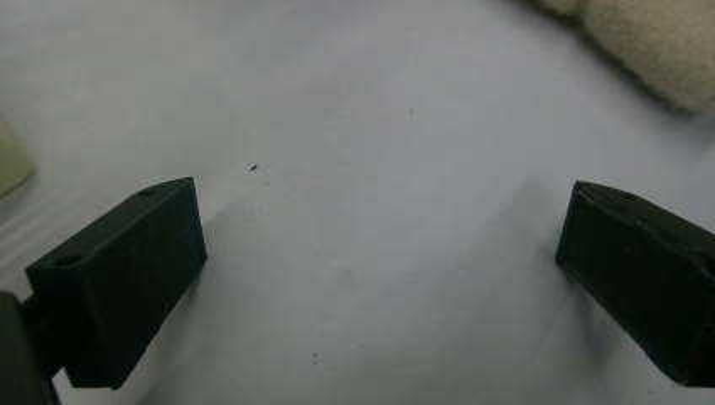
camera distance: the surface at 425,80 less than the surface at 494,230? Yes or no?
no
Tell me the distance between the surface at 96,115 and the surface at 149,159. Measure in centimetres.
2.5
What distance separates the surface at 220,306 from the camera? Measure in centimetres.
9.0
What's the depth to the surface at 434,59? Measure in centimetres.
12.5
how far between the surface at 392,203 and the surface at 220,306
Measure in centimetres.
5.2
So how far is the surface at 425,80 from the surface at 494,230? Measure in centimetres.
5.5
